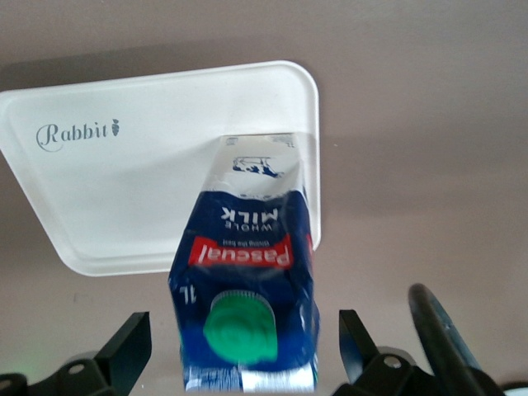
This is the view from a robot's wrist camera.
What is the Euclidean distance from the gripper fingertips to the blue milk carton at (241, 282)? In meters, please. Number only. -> 0.021
